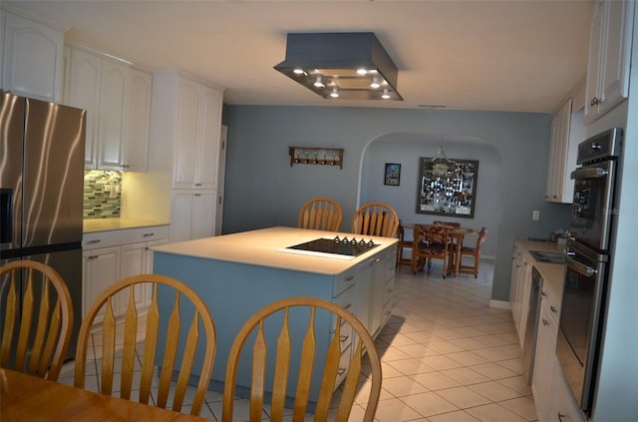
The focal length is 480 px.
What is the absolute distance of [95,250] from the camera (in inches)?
147

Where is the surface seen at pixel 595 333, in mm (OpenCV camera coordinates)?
(906, 401, 1574)

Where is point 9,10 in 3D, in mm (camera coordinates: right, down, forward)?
(-1930, -1249, 2998)

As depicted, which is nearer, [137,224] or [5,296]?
[5,296]

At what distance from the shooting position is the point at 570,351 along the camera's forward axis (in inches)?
73.5

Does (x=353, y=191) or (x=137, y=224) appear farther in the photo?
(x=353, y=191)

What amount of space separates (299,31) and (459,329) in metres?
3.15

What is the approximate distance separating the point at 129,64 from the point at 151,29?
1.20 metres

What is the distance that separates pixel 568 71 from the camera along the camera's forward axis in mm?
3602

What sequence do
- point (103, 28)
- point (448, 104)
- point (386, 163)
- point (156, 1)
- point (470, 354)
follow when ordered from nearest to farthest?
point (156, 1), point (103, 28), point (470, 354), point (448, 104), point (386, 163)

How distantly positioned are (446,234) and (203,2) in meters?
5.49

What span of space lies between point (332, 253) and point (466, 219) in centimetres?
685

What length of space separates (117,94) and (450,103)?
337 cm

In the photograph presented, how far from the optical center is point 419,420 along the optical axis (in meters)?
2.80

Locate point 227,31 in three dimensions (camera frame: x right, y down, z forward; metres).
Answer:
(-0.61, -1.20, 3.21)

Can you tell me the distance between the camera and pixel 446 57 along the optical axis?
3484 millimetres

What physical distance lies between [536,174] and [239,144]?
3685 mm

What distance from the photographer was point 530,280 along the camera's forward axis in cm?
358

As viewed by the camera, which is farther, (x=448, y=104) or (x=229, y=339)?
(x=448, y=104)

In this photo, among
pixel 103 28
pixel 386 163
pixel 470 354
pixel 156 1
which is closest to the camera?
pixel 156 1

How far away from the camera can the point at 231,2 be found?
2670 millimetres

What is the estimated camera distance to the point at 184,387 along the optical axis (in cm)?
136

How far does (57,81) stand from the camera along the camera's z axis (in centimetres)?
338
